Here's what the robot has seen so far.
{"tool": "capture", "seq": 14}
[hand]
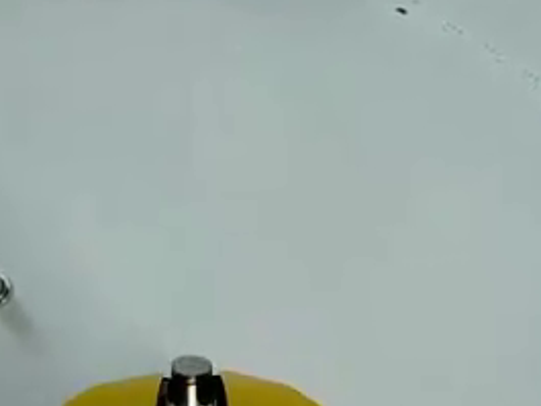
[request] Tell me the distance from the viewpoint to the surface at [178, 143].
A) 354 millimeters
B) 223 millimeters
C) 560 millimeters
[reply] B)
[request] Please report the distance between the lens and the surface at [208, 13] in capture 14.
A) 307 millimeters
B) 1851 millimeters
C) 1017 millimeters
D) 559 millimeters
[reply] A)
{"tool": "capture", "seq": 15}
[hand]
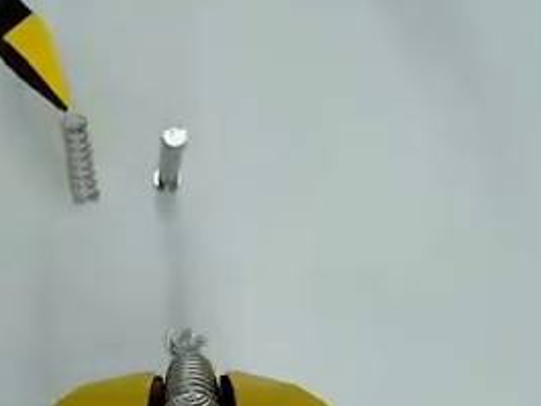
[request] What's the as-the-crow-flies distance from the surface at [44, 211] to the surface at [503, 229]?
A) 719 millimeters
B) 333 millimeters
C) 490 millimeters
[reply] B)
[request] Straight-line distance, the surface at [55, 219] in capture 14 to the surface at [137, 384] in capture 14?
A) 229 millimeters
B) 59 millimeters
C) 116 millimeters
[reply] C)
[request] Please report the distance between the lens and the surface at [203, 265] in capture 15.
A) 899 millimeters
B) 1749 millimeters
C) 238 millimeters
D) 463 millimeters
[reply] C)
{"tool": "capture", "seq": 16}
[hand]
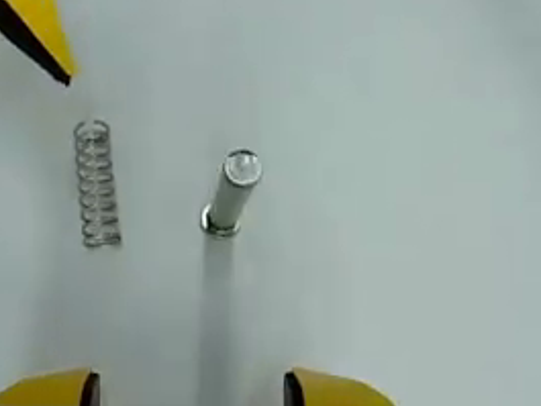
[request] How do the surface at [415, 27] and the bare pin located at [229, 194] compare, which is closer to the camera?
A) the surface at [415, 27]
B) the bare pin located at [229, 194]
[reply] B)
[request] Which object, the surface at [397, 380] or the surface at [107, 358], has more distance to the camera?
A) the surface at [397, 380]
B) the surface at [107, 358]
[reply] A)
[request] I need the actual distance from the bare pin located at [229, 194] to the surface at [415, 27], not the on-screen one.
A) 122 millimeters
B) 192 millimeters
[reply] B)
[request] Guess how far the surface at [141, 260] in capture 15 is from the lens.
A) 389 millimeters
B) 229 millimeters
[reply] B)
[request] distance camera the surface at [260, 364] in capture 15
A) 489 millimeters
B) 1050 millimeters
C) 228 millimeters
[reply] C)
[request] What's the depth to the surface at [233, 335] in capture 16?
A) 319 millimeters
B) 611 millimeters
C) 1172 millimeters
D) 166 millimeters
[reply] D)
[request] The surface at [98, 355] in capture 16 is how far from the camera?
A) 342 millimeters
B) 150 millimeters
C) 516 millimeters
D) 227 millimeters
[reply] B)
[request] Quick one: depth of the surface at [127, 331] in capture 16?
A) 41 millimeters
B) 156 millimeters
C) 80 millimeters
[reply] B)
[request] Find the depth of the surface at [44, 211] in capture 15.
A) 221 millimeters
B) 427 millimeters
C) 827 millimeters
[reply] A)
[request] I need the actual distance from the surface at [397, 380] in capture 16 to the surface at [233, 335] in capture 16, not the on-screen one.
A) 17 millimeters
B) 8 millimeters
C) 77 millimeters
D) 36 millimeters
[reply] C)
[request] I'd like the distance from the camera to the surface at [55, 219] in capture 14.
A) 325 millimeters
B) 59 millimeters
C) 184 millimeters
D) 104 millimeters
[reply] C)
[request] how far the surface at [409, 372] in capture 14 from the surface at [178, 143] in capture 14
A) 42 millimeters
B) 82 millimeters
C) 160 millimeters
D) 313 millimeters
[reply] C)
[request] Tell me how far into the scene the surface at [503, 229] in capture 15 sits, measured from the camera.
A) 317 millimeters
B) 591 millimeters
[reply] A)
